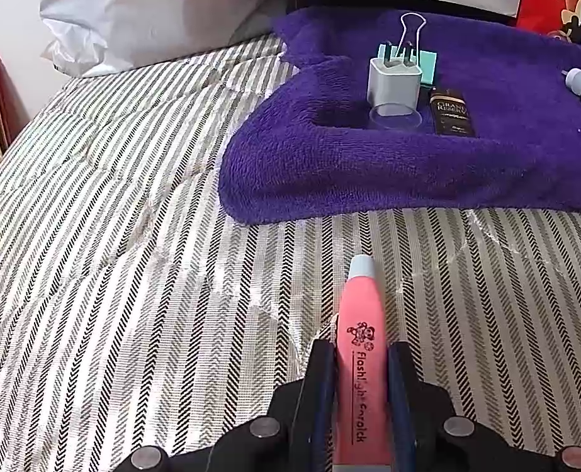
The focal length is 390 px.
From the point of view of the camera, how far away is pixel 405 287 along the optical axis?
0.465 ft

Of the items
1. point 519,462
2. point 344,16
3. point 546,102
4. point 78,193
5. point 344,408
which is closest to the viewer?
point 519,462

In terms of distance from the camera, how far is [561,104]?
0.771 feet

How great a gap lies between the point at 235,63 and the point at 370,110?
140 millimetres

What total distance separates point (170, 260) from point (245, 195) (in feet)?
0.139

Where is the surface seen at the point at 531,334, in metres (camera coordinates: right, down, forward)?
(0.090, 0.037, 0.122)

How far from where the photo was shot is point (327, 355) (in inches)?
4.24

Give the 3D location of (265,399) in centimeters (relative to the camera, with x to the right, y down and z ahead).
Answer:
(-0.9, 5.2, 11.7)

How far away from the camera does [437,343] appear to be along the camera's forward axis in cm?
12.5

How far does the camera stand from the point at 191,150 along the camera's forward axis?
0.214m

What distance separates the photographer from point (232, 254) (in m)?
0.159

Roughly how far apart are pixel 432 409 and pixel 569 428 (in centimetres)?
6.9

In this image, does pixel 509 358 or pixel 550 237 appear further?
pixel 550 237

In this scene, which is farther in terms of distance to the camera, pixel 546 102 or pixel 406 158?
pixel 546 102

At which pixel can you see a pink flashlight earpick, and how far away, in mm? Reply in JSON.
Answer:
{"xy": [362, 372], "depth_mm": 109}

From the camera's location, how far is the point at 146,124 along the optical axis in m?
0.239

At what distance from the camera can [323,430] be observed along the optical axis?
80mm

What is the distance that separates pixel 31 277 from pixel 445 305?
19.0cm
